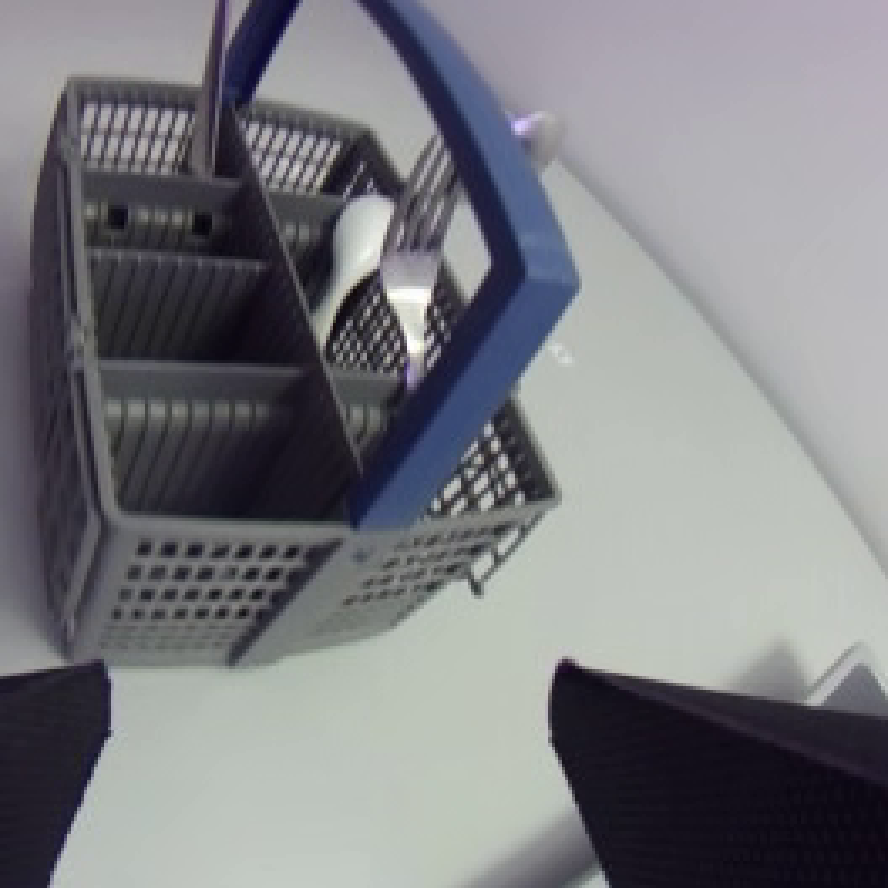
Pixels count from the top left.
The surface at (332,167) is 9.3 cm above the work surface.
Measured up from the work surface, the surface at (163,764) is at 0.0 cm.
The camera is 27.7 cm above the work surface.
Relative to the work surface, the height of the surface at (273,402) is 9.8 cm.
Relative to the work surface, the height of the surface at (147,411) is 9.5 cm.
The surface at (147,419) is 9.2 cm above the work surface.
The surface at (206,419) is 9.3 cm above the work surface.
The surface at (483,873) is 0.0 cm above the work surface.
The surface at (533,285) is 20.5 cm above the work surface.
